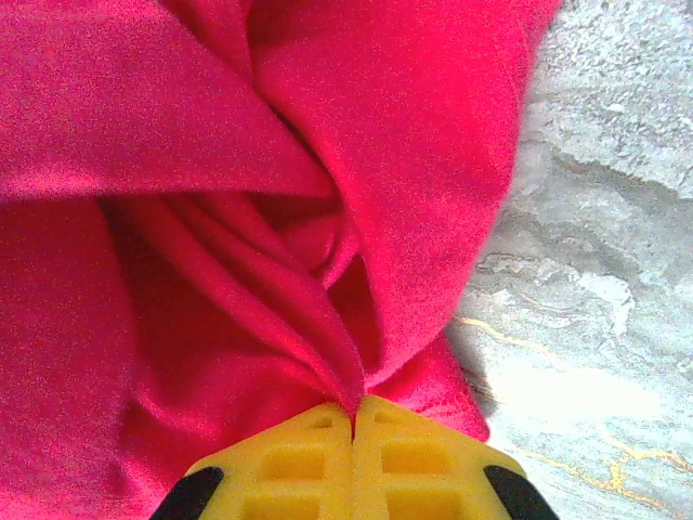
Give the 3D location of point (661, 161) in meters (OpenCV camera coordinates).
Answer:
(0.077, -0.024, 0.103)

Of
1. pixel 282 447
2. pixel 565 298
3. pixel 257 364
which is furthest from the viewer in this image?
pixel 565 298

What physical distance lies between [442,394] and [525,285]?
42 millimetres

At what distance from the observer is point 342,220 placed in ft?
0.35

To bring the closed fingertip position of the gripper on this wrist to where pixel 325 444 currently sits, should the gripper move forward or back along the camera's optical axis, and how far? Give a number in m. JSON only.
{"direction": "back", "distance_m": 0.022}

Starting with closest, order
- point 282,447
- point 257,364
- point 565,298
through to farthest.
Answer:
point 282,447 < point 257,364 < point 565,298

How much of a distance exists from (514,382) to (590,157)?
0.231ft

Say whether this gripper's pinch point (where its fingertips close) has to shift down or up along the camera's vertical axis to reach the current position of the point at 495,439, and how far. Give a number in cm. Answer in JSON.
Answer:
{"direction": "down", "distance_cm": 2.4}

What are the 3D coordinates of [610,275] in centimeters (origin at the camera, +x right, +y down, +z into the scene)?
(7.1, 0.4, 11.4)

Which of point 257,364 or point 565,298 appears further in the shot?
point 565,298

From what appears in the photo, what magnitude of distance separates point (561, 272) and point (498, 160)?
0.124 feet

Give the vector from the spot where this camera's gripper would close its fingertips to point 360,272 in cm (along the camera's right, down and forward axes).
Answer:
(0.2, -3.2, 2.1)

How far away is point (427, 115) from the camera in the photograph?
10.5 cm

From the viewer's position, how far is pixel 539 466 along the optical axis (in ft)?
0.44

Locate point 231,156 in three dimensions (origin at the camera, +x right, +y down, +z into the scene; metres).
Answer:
(-0.024, -0.021, 0.087)

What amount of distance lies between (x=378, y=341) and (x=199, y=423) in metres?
0.05

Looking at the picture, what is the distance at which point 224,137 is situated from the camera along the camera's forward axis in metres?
0.09

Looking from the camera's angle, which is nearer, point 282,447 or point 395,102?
point 282,447

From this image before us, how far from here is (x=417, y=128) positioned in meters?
0.10

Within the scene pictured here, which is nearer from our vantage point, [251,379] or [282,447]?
[282,447]

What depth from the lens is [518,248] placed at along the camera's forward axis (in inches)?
4.84

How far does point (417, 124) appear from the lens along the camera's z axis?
0.10 metres

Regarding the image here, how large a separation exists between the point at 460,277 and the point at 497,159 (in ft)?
0.10

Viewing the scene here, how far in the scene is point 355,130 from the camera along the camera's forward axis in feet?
0.33

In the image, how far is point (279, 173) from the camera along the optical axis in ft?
0.31

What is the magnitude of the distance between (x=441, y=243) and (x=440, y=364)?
0.04 m

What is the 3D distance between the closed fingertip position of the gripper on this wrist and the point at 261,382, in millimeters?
22
